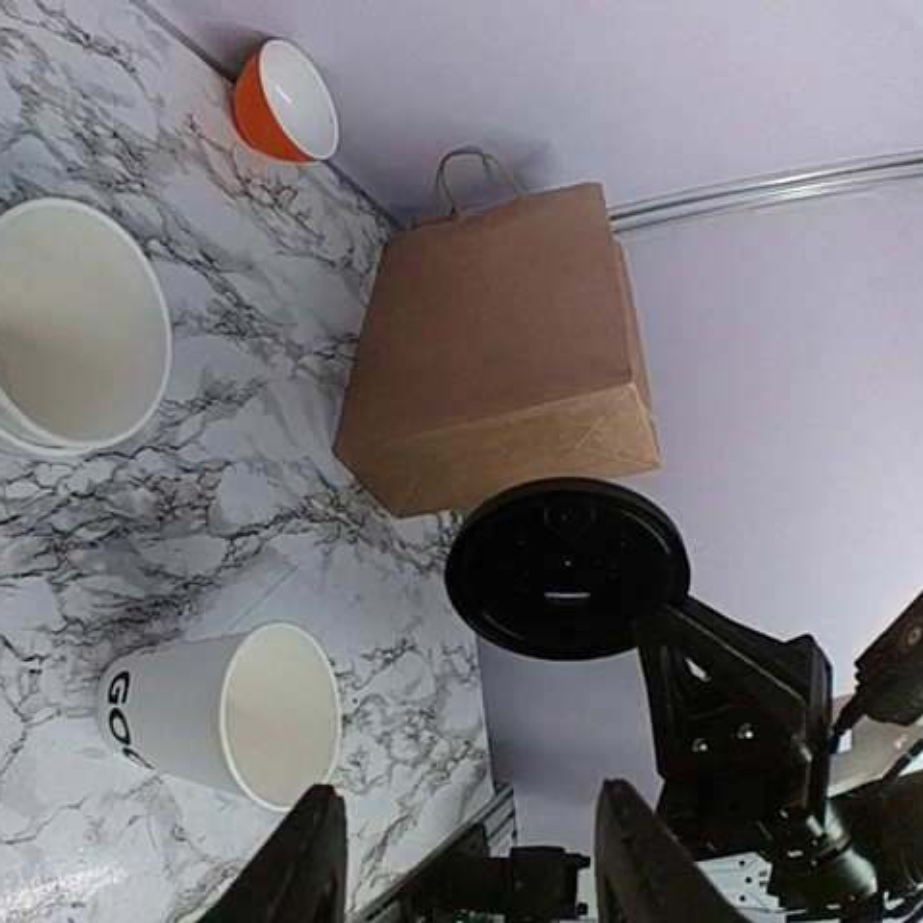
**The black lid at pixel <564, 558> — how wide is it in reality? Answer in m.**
Around 0.089 metres

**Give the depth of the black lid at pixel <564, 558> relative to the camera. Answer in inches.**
Around 9.4 inches

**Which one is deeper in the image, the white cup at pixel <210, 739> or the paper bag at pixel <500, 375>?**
The paper bag

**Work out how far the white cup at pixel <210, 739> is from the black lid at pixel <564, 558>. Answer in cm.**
Around 16.0 centimetres

